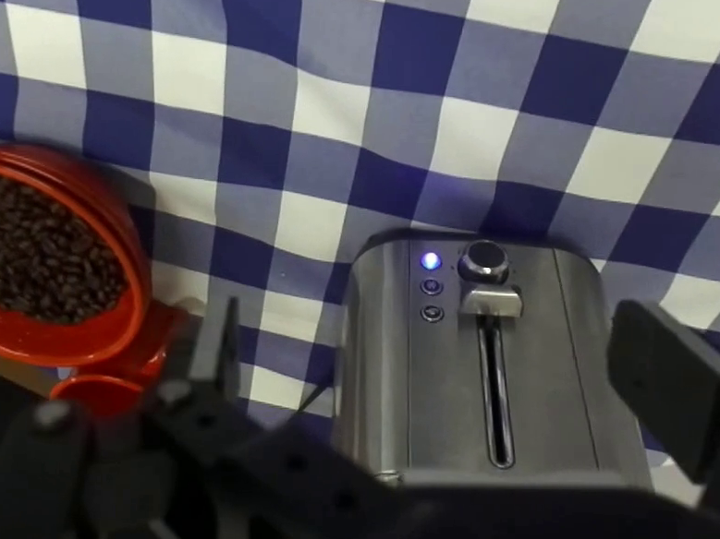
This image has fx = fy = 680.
I'm trying to figure out if pixel 568,0 or the blue-violet light at 431,260 is closer to the camera. Which?
1. pixel 568,0
2. the blue-violet light at 431,260

1

From the viewpoint of this shot, is the knob at 485,260 under 30 inches away?
1. No
2. Yes

2

What's the z-distance of pixel 530,148 from the camera?
1. 21.6 inches
2. 46.6 inches
3. 31.7 inches
4. 14.7 inches

4

Give the depth of pixel 615,101 relative to the camera.
1. 8.1 inches
2. 14.0 inches

2

How far away does pixel 320,185 sit from the point where this was shot?
1. 23.4 inches
2. 15.8 inches

2

